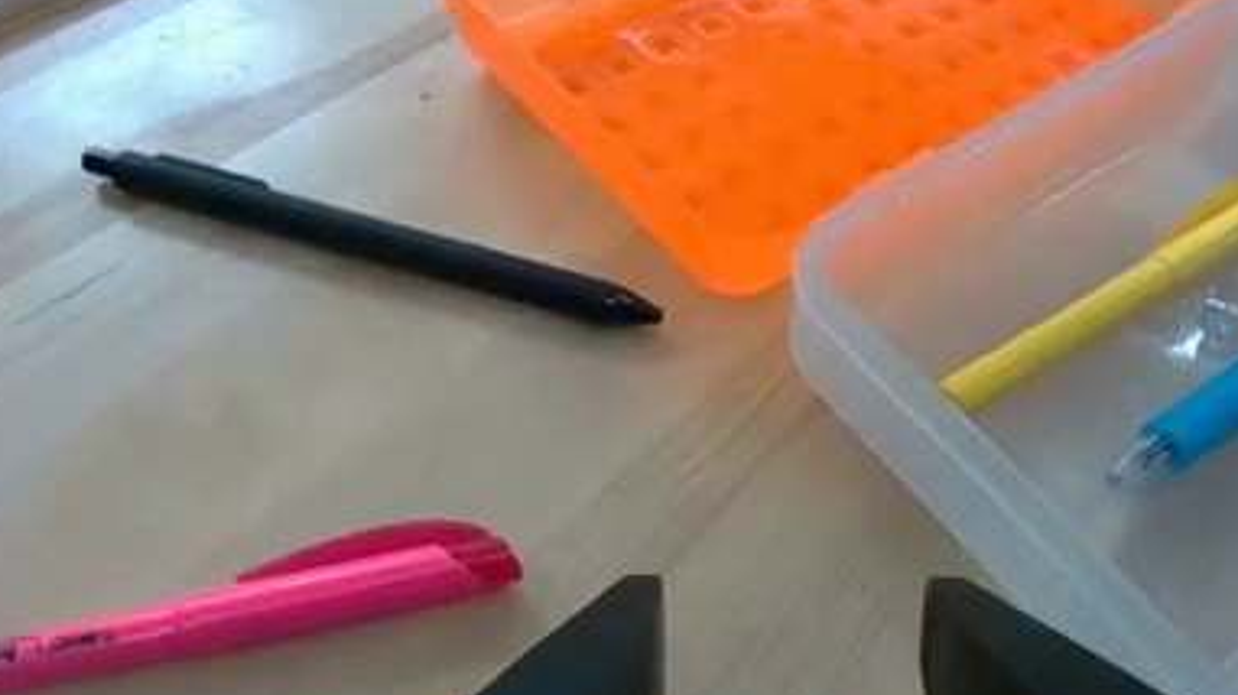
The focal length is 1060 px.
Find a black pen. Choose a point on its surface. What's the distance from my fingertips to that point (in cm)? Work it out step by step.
Where the fingertips would meet: at (810, 635), depth ≈ 11.0 cm
Black pen: at (365, 238), depth ≈ 24.9 cm
Forward = object depth − fingertip depth = 24.9 − 11.0 = 13.9 cm
Right of the fingertips ≈ -9.2 cm
Down from the fingertips ≈ -6.9 cm
Straight-line distance = √(forward² + right² + down²) = √(13.9² + (-9.2)² + (-6.9)²) = 18.0 cm
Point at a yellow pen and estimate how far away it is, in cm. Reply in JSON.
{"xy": [1132, 293], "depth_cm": 26.6}
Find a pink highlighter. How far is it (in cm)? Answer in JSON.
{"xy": [121, 634], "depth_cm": 19.0}
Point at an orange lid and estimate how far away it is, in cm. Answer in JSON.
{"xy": [843, 50], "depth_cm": 30.9}
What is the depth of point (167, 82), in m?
0.277
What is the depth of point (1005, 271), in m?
0.274
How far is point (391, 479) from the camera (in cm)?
22.3
